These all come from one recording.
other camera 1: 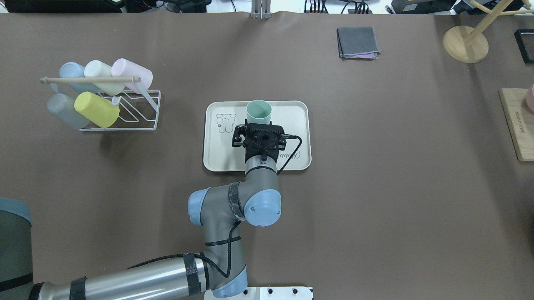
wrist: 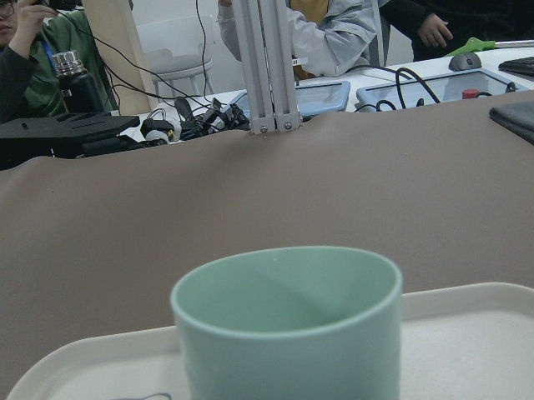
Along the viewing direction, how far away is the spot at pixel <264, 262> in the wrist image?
8.2 inches.
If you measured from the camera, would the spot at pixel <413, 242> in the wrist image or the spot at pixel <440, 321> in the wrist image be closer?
The spot at pixel <440, 321> in the wrist image.
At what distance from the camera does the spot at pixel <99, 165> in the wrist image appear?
20.7 inches.
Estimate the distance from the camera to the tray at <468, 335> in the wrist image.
8.4 inches.
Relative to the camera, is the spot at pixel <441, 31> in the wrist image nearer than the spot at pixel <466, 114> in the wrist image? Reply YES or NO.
NO.
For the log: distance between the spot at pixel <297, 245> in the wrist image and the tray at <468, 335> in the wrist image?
5.3 inches.
